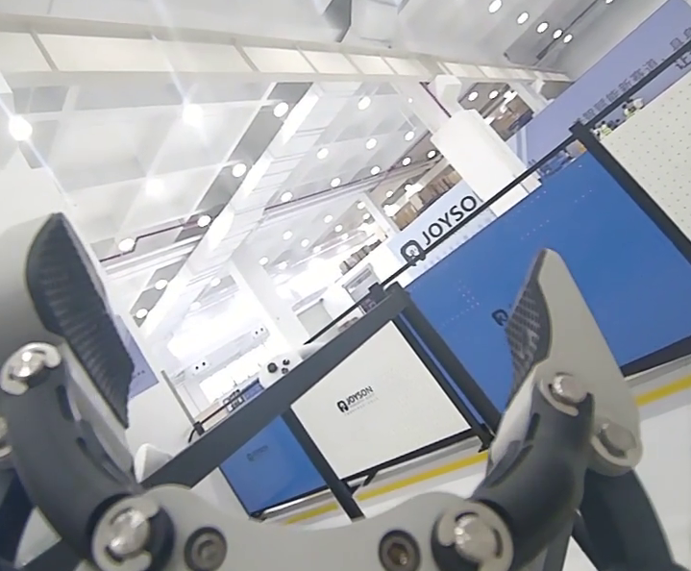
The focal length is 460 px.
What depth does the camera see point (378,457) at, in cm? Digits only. 340.5
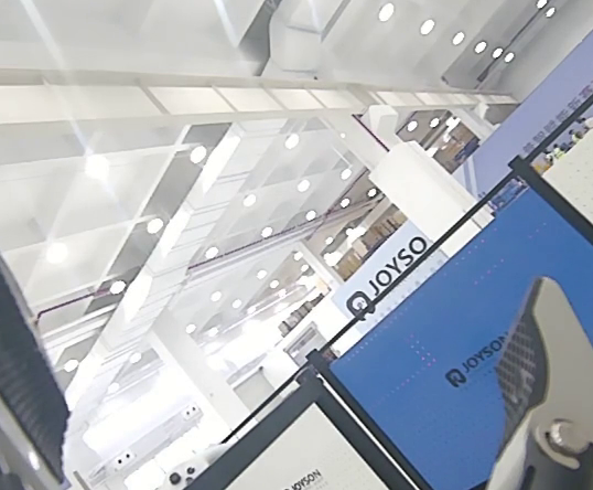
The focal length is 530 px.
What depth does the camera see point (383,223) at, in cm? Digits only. 1306.6
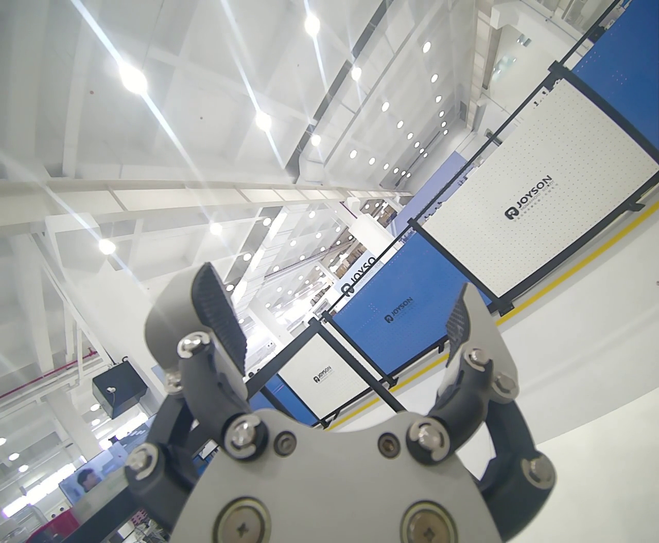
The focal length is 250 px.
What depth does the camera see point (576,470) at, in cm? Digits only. 32.0
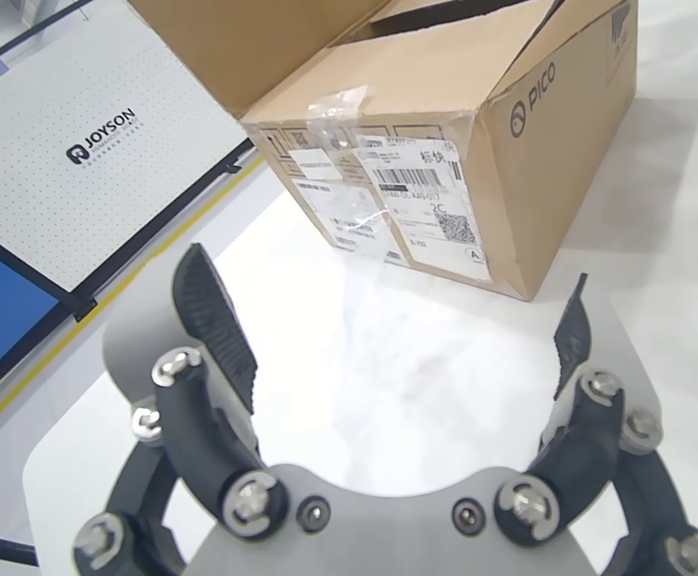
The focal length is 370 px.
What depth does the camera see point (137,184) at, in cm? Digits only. 218.6
